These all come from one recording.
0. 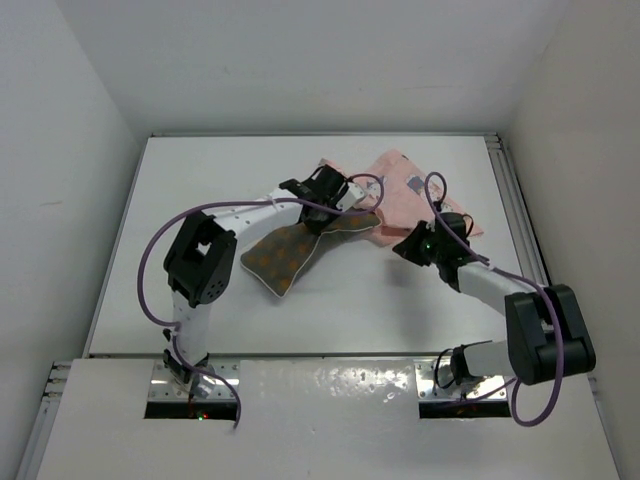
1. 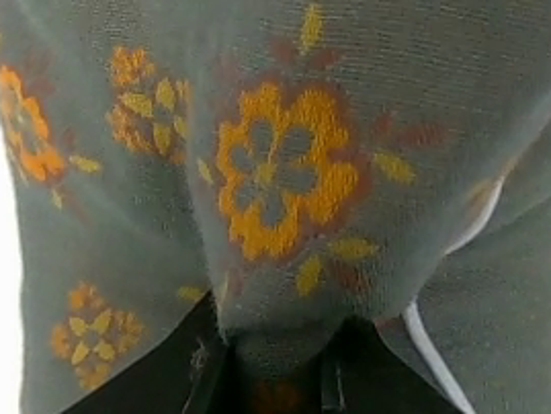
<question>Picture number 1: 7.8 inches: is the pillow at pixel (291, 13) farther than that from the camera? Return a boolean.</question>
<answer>false</answer>
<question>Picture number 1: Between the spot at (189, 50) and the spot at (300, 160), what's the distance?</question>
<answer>around 1.0 inches</answer>
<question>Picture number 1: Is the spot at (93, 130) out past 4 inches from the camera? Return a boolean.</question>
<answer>true</answer>
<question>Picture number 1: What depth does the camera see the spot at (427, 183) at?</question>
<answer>around 4.3 inches</answer>
